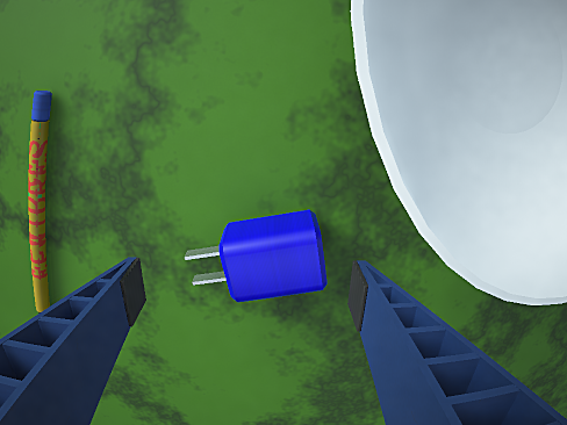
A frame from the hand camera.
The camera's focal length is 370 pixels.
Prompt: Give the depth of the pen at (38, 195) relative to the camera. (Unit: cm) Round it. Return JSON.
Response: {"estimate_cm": 15}

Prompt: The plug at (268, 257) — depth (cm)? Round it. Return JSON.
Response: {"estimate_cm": 14}

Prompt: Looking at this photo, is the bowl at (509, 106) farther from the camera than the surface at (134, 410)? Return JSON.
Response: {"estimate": false}

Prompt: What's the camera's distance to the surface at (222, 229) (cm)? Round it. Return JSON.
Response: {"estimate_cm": 17}

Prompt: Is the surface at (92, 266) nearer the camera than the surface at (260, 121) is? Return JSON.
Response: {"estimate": false}

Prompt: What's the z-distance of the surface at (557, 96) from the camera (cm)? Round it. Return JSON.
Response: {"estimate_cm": 14}

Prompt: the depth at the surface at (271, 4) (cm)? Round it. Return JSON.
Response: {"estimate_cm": 13}

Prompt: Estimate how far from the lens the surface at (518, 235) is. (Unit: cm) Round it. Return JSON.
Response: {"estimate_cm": 13}

